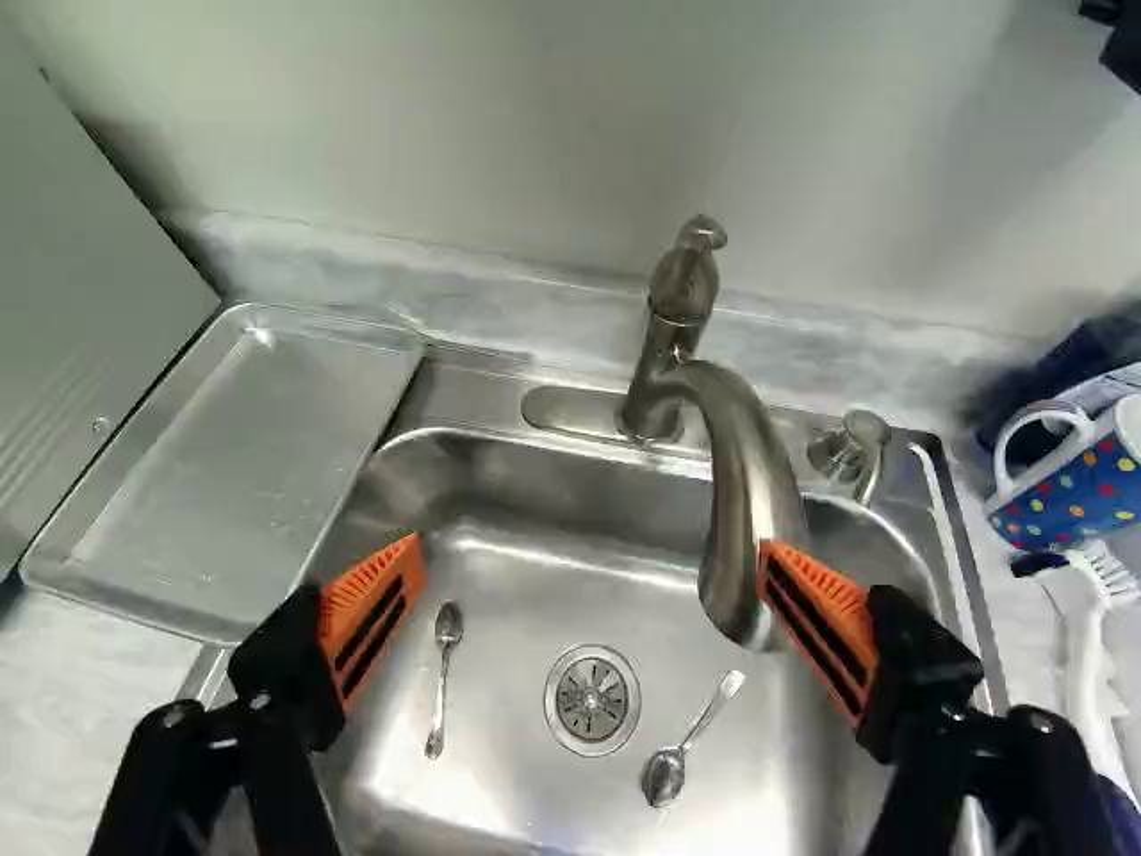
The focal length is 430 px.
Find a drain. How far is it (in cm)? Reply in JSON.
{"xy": [592, 699], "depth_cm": 51.3}
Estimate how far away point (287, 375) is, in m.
0.46
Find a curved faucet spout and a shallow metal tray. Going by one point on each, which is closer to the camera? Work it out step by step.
Curved faucet spout: at (746, 509), depth ≈ 18.8 cm
Shallow metal tray: at (236, 468), depth ≈ 40.4 cm
Comparison: 18.8 < 40.4
Closer: curved faucet spout
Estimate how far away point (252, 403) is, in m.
0.44
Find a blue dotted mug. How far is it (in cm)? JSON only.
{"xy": [1077, 478], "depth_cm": 32.4}
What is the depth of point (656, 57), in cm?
27.6
